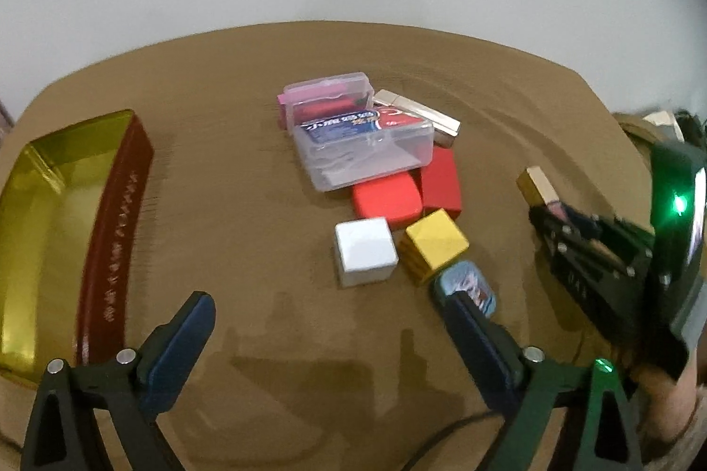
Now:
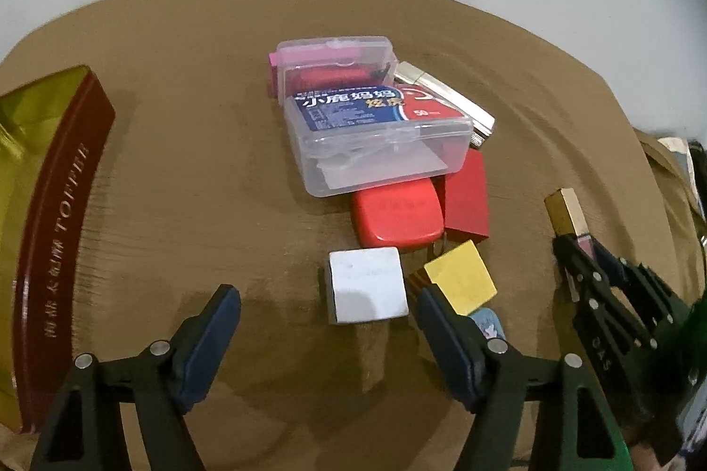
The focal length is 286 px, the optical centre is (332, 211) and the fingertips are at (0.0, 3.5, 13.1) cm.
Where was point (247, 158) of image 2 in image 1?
[269, 174]
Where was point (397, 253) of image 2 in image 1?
[385, 222]
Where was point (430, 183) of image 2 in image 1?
[409, 175]
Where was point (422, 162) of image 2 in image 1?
[399, 159]
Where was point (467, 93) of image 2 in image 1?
[439, 106]
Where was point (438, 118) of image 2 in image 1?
[402, 125]
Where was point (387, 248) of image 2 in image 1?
[377, 219]
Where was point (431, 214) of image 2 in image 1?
[412, 197]
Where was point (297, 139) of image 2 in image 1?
[305, 154]
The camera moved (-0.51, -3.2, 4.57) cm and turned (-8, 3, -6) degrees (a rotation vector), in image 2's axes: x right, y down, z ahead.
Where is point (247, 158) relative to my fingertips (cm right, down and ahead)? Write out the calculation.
Same point in image 1: (269, 174)
Lens distortion: small
Corrected for the turn = (269, 174) rotated by (8, -3, 6) degrees = (257, 124)
Parallax in y = 124 - 158 = -34 px
Pixels from centre = 124 - 211 = -87 px
Depth = (focal length * move down - pixels from centre * move ahead) / parallax = (286 * (-3.2) - (-87) * 4.57) / (-34) = (-915.2 - (-397.59)) / (-34) = -517.61 / (-34) = 15.2 cm
Right of the camera: about -4.7 cm
Down from the camera: about -3.0 cm
From the fingertips = (right, down, depth) - fingertips = (-4.7, -3.0, 15.2) - (0.0, 3.5, 13.1) = (-4.7, -6.5, 2.1) cm
Between the fingers? no
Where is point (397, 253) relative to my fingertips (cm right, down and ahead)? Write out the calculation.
Same point in image 1: (385, 222)
Lens distortion: small
Corrected for the turn = (385, 222) rotated by (8, -3, 6) degrees = (370, 187)
Parallax in y = 187 - 253 = -66 px
Pixels from centre = 187 - 211 = -24 px
Depth = (focal length * move down - pixels from centre * move ahead) / parallax = (286 * (-3.2) - (-24) * 4.57) / (-66) = (-915.2 - (-109.68)) / (-66) = -805.52 / (-66) = 12.2 cm
Right of the camera = (x - centre x) * depth / focal length = (397 - 332) * 12.2 / 286 = 2.8 cm
Down from the camera = (y - centre y) * depth / focal length = (253 - 211) * 12.2 / 286 = 1.8 cm
From the fingertips = (right, down, depth) - fingertips = (2.8, 1.8, 12.2) - (0.0, 3.5, 13.1) = (2.8, -1.7, -0.9) cm
Between the fingers? no
